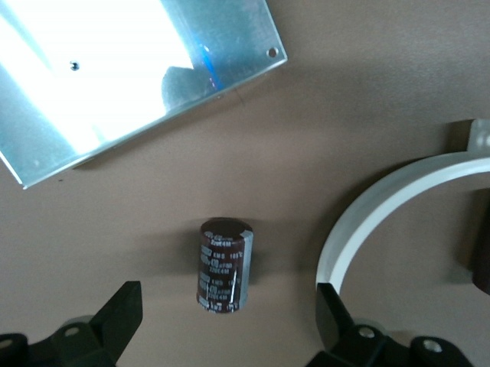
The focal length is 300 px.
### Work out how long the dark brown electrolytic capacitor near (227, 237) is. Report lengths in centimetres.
5 cm

